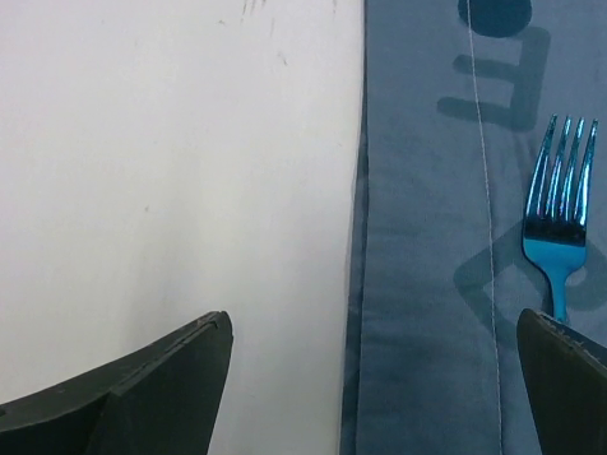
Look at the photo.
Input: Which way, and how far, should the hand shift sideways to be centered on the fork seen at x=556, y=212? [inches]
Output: Right by 2.7in.
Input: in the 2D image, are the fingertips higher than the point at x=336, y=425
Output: Yes.
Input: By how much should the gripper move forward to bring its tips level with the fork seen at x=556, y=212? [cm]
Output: About 5.4cm.
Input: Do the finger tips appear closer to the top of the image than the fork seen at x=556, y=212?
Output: No.
